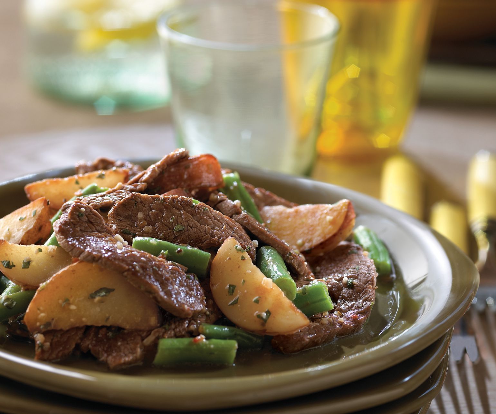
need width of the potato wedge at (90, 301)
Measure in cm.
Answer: 2.5 centimetres
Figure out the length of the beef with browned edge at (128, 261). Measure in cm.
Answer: 7.0 centimetres
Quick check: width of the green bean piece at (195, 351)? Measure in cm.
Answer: 1.0 centimetres
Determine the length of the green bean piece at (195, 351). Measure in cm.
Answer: 3.2 centimetres
